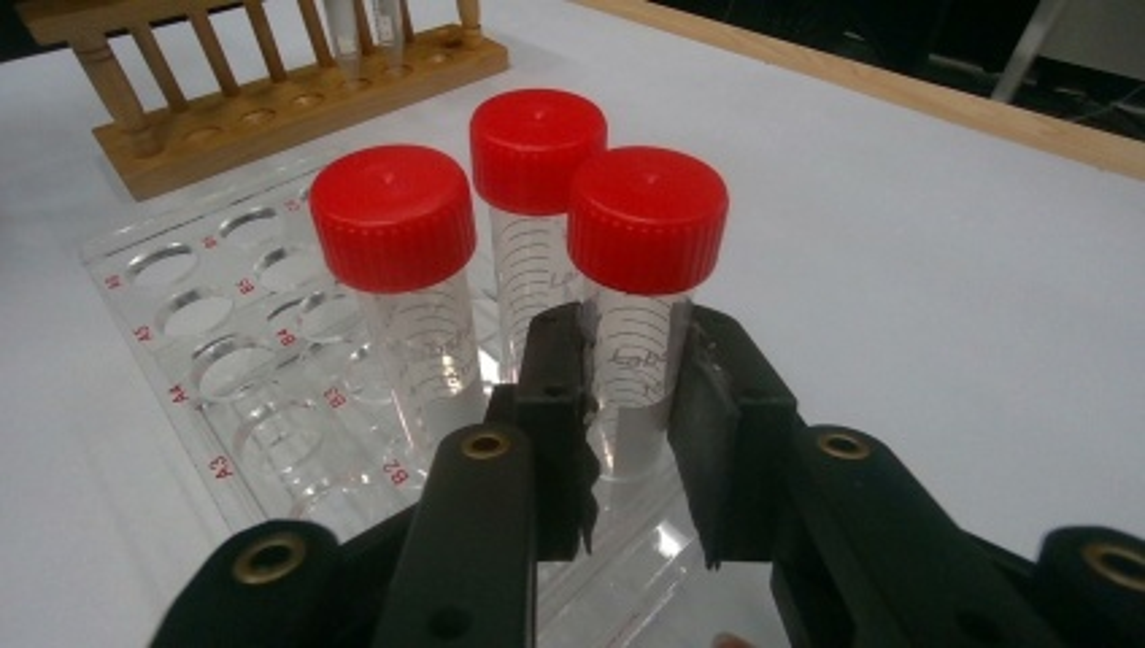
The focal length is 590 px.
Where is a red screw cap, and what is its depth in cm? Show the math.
Location: (649, 195)
Opposite edges: (571, 210), (721, 231)
Apparent span = √((721 - 571)² + (231 - 210)²) = 151 px
Real span ≈ 1.6 cm
Depth = focal length × real span / apparent span = 590 × 1.6 / 151 = 6.3 cm
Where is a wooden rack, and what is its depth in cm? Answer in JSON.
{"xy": [174, 144], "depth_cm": 31.1}
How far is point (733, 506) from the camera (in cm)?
7.5
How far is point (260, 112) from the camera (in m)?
0.34
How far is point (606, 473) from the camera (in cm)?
9.2
